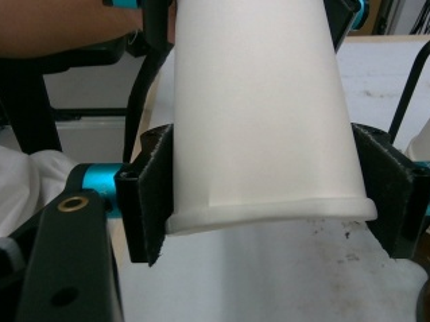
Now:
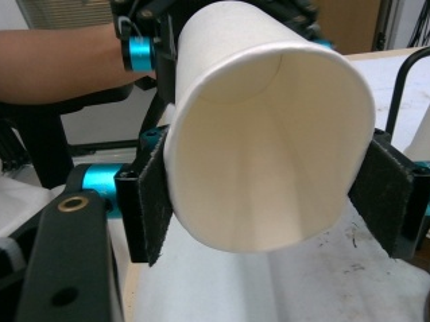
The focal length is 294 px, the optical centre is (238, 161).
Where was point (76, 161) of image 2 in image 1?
[59, 125]
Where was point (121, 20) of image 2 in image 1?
moved
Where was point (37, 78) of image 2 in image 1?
[16, 31]
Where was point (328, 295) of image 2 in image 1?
[320, 285]
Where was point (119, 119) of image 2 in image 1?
[107, 85]
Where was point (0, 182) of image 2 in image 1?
out of view
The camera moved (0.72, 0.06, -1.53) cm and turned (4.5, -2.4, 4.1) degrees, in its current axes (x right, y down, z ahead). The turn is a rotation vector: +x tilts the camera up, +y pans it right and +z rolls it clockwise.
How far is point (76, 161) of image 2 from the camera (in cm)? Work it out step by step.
In image 1: (59, 125)
Lens distortion: small
Corrected for the turn = (59, 125) rotated by (-4.5, 2.4, -4.1) degrees = (75, 161)
Shift in x = 75 - 76 = -1 px, too small to triangulate
Depth ≈ 142.8 cm
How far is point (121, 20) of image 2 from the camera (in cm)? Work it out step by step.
In image 1: it moved, so can't triangulate
Depth ≈ 15.5 cm
